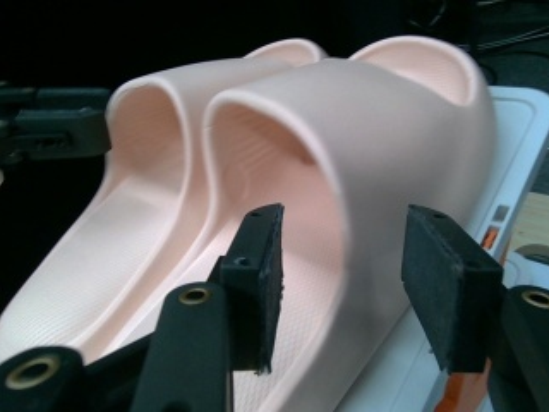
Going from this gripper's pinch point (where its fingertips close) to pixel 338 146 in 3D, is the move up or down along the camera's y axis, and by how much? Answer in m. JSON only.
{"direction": "up", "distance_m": 0.026}

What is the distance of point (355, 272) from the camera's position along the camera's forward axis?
0.392 feet

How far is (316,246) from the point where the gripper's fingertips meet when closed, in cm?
4.5

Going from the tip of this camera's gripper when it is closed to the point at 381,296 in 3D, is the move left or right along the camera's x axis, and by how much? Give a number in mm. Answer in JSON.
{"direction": "right", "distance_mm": 20}

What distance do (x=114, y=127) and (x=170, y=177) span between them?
4.3 cm

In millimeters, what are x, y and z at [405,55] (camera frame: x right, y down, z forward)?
(71, -81, 195)

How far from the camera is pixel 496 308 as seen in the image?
0.067 meters

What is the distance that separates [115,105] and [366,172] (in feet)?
0.535

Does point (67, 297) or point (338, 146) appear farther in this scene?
point (67, 297)

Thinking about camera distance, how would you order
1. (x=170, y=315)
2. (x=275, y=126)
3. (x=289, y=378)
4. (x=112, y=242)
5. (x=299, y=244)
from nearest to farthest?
1. (x=170, y=315)
2. (x=289, y=378)
3. (x=299, y=244)
4. (x=275, y=126)
5. (x=112, y=242)

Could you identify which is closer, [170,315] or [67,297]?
[170,315]

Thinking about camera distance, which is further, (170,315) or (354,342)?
(354,342)

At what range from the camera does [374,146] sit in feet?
0.417

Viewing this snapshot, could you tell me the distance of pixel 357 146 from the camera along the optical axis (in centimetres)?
12.4

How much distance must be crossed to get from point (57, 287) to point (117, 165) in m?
0.084

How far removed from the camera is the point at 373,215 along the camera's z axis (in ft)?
0.401

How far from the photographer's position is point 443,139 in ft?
0.480

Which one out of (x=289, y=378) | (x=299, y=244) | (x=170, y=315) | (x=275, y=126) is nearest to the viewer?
(x=170, y=315)

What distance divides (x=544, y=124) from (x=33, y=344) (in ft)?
0.865

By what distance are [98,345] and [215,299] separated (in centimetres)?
13.1

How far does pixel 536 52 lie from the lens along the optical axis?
1.428 m

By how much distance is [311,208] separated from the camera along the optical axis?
0.173 metres

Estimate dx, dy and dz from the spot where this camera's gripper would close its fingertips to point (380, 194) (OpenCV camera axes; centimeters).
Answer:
(1.7, -1.0, 1.3)

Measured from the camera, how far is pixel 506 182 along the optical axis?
0.531ft

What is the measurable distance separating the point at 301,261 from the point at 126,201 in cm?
13.3

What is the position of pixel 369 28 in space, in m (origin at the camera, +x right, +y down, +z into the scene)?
(0.359, -0.667, 1.370)

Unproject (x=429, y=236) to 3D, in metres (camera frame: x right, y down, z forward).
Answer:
(0.035, 0.007, 0.080)
